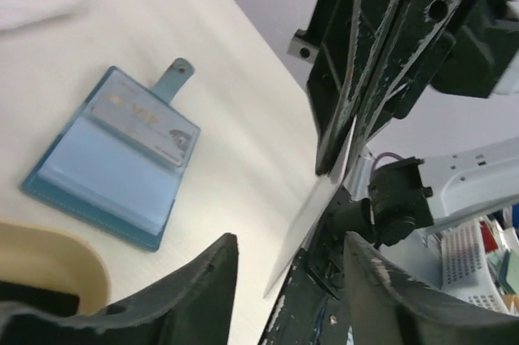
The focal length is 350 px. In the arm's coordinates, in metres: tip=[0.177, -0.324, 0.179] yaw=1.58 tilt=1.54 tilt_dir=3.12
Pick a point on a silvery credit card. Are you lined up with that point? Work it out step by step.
Silvery credit card: pixel (125, 106)
Going straight down, the gripper lands at: (118, 328)
Error right in the image ≈ -0.055 m
Error up in the image ≈ 0.179 m
Image right, in the arm's axes = (cos(yaw), sin(yaw)) = (cos(1.58), sin(1.58)) = (-0.009, 1.000)
Image up, in the arm's axes = (-sin(yaw), cos(yaw)) = (-1.000, -0.009)
Move = error right × image right + error up × image up = -0.055 × (-0.009, 1.000) + 0.179 × (-1.000, -0.009) = (-0.179, -0.057) m
New position = tip + move = (0.177, -0.324) + (-0.179, -0.057) = (-0.002, -0.381) m
Distance to move = √((-0.179)² + (-0.057)²) = 0.188 m
Lined up (within 0.02 m)? 0.188 ≥ 0.02, so no
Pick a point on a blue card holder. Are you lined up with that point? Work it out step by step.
Blue card holder: pixel (105, 175)
Going straight down, the gripper lands at: (118, 328)
Error right in the image ≈ -0.047 m
Error up in the image ≈ 0.105 m
Image right, in the arm's axes = (cos(yaw), sin(yaw)) = (cos(1.58), sin(1.58)) = (-0.009, 1.000)
Image up, in the arm's axes = (-sin(yaw), cos(yaw)) = (-1.000, -0.009)
Move = error right × image right + error up × image up = -0.047 × (-0.009, 1.000) + 0.105 × (-1.000, -0.009) = (-0.105, -0.048) m
New position = tip + move = (0.177, -0.324) + (-0.105, -0.048) = (0.072, -0.372) m
Distance to move = √((-0.105)² + (-0.048)²) = 0.115 m
Lined up (within 0.02 m)? 0.115 ≥ 0.02, so no
